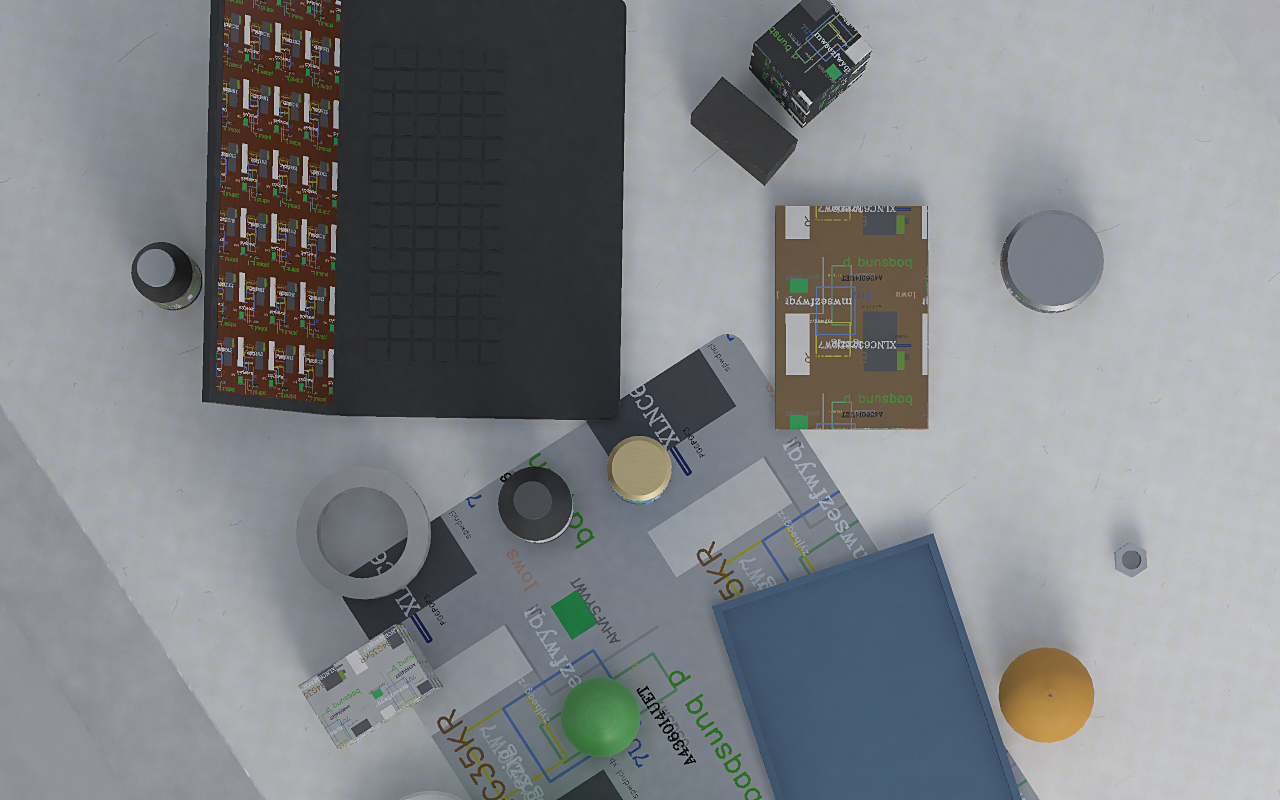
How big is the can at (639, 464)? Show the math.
Actual size ≈ 5.5 cm
Opposite edges: (639, 436), (639, 504)
Size in the image = 504 − 436 = 68 px
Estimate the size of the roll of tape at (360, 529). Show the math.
Actual size ≈ 11.1 cm
Opposite edges: (316, 485), (410, 579)
Size in the image = √((410 − 316)² + (579 − 485)²) = 133 px
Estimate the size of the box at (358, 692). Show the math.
Actual size ≈ 9.8 cm
Opposite edges: (319, 718), (422, 653)
Size in the image = √((422 − 319)² + (718 − 653)²) = 122 px
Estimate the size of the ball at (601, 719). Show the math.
Actual size ≈ 6.5 cm
Opposite edges: (601, 677), (601, 756)
Size in the image = 756 − 677 = 79 px
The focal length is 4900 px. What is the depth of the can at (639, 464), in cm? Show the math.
Depth = focal length × actual size ÷ size in the image = 4900 × 5.5 ÷ 68 = 396.3 cm
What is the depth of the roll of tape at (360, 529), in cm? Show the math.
Depth = focal length × actual size ÷ size in the image = 4900 × 11.1 ÷ 133 = 408.9 cm
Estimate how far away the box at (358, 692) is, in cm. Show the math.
Depth = focal length × actual size ÷ size in the image = 4900 × 9.8 ÷ 122 = 393.6 cm
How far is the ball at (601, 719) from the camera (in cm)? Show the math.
Depth = focal length × actual size ÷ size in the image = 4900 × 6.5 ÷ 79 = 403.2 cm
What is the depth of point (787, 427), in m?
4.115
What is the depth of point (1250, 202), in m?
4.137
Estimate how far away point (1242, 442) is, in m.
4.127
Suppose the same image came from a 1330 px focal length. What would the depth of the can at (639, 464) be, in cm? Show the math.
Depth = focal length × actual size ÷ size in the image = 1330 × 5.5 ÷ 68 = 107.6 cm
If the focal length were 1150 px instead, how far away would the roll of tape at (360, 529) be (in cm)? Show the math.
Depth = focal length × actual size ÷ size in the image = 1150 × 11.1 ÷ 133 = 96.0 cm
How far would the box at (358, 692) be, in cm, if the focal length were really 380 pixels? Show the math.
Depth = focal length × actual size ÷ size in the image = 380 × 9.8 ÷ 122 = 30.5 cm
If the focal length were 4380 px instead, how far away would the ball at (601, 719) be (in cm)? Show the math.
Depth = focal length × actual size ÷ size in the image = 4380 × 6.5 ÷ 79 = 360.4 cm
